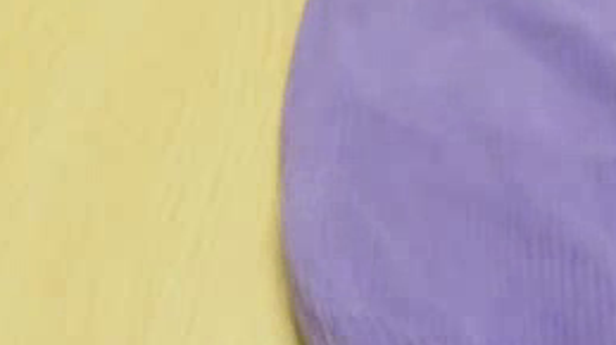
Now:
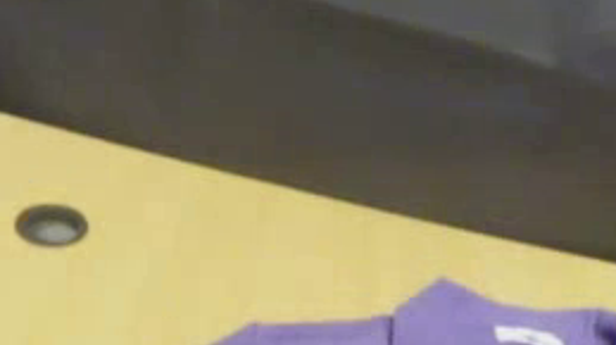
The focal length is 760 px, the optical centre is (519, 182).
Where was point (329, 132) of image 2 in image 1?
out of view
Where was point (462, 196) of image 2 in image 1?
out of view
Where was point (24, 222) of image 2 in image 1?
out of view
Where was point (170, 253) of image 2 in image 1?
out of view
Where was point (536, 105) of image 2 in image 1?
out of view
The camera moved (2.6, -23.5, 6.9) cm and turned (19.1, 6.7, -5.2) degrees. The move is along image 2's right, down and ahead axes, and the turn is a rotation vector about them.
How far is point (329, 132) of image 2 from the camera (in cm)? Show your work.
Match in image 1: out of view, so can't triangulate
Depth ≈ 70.7 cm
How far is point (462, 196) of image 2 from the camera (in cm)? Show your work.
Match in image 1: out of view, so can't triangulate
Depth ≈ 74.7 cm
